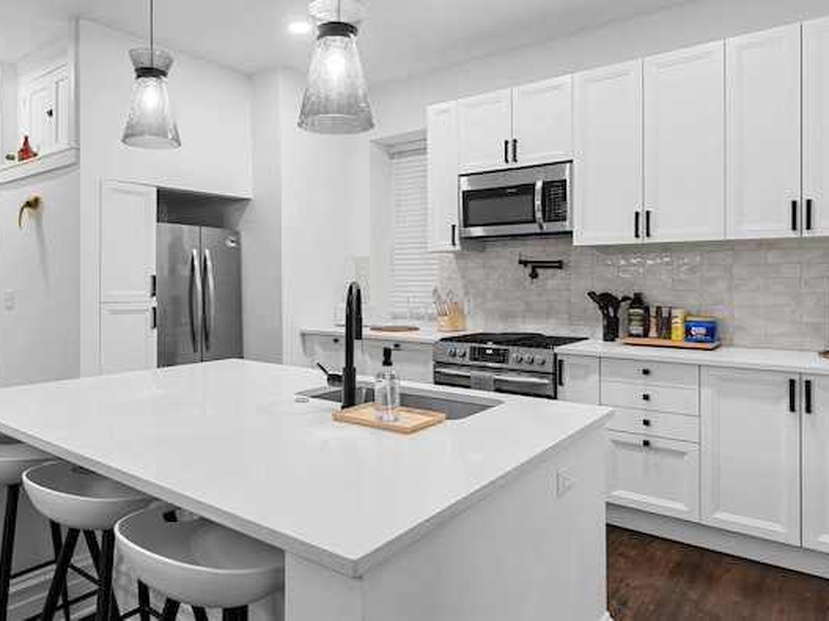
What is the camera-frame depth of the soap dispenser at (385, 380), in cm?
173.3
